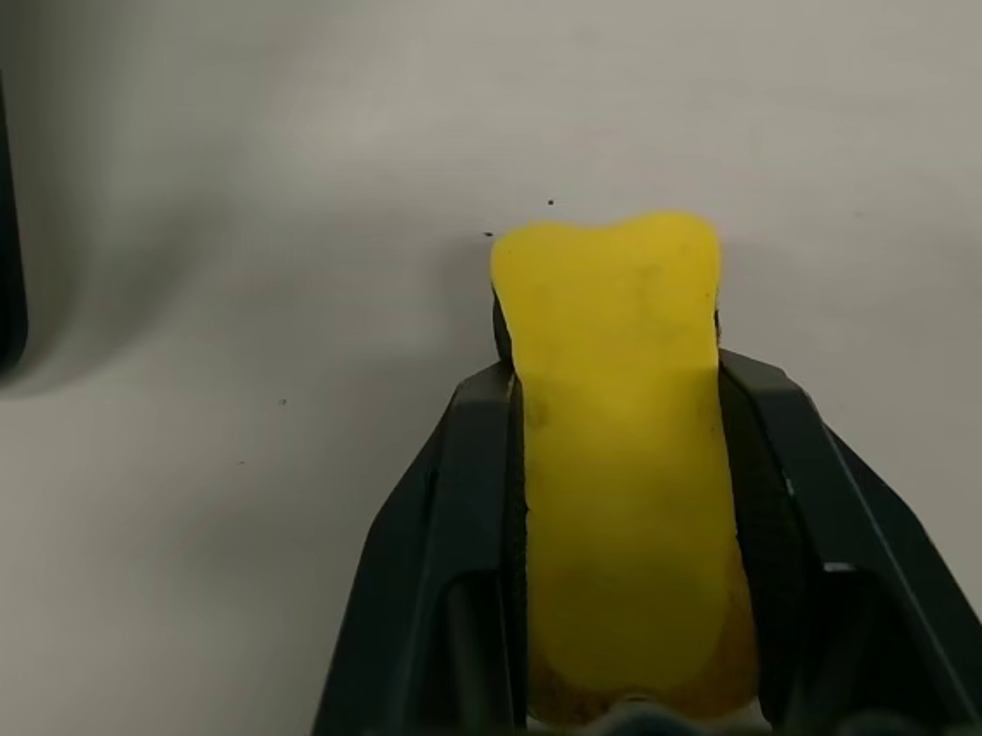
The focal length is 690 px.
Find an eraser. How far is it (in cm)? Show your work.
Pixel: (608, 311)
Edges: (604, 226), (645, 698)
Span in the image = √((645 - 604)² + (698 - 226)²) = 474 px
Real span ≈ 6.2 cm
Distance from the camera = focal length × real span / span in the image = 690 × 6.2 / 474 = 9.0 cm
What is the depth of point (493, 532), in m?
0.063
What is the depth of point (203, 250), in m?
0.116
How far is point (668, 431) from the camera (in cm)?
8.6
